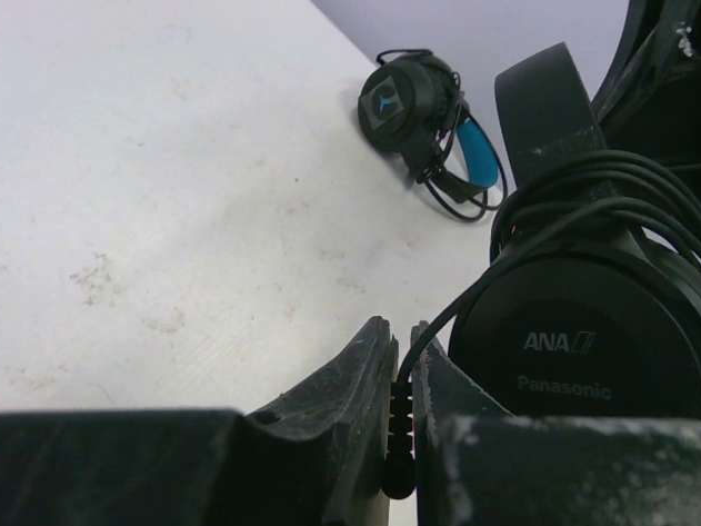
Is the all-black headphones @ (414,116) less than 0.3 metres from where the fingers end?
No
